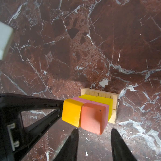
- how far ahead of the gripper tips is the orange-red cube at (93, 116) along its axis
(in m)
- 0.021 meters
